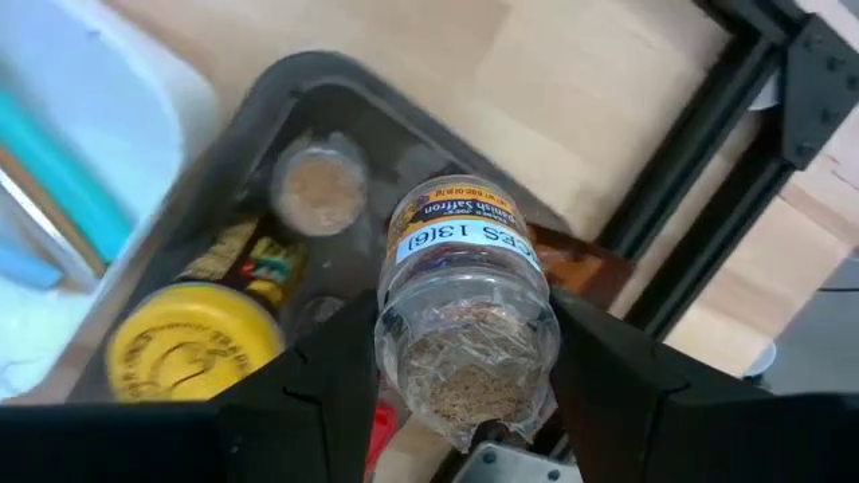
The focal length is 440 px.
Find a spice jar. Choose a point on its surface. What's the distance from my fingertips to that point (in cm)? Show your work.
Where the fingertips would meet: at (469, 314), depth: about 10.9 cm
Spice jar: at (466, 328), depth: about 7.9 cm
Forward = object depth - fingertip depth = 7.9 - 10.9 = -3.0 cm
Right of the fingertips: about -0.3 cm
Down from the fingertips: about -0.3 cm
Straight-line distance = sqrt(forward^2 + right^2 + down^2) = sqrt((-3.0)^2 + (-0.3)^2 + (-0.3)^2) = 3.0 cm
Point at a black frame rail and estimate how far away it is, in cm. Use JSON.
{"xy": [785, 46], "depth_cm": 23.1}
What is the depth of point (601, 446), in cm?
7.7
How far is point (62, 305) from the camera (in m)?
0.22
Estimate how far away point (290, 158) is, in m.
0.16
